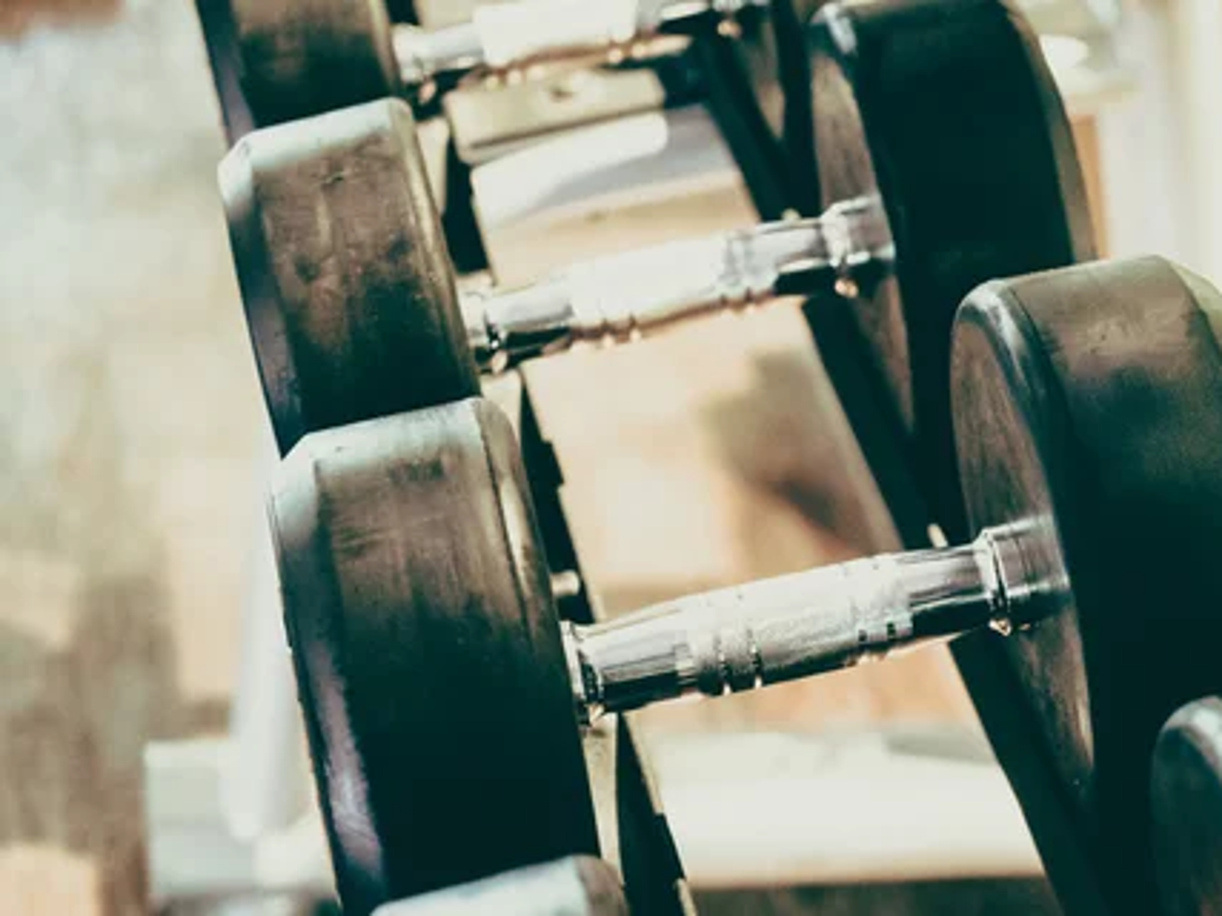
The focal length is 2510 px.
Input: Estimate the actual length of the chrome dumbbell handle at [805, 622].
A) 13.8 cm
B) 22.5 cm
Output: A
Input: Can you measure the chrome dumbbell handle at [805, 622] to the black dumbbell at [1054, 562]?
A) 7.8 cm
B) 5.1 cm
Output: A
